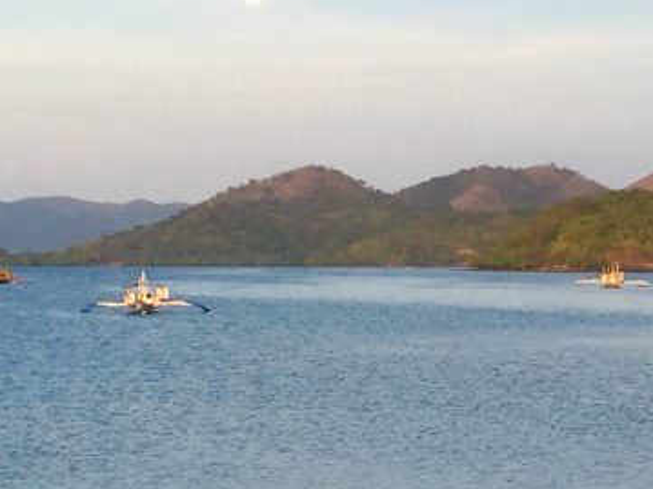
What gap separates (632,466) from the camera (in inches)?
2209

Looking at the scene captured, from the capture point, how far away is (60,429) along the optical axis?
6968cm

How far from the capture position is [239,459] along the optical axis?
198 ft

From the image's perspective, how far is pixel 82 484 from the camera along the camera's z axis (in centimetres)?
5341

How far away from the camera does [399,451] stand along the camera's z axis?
201 ft

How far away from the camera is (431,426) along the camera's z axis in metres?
70.0

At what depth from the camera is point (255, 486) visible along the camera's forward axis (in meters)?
53.0

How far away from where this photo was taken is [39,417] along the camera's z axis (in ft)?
249

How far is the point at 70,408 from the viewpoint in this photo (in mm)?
80610
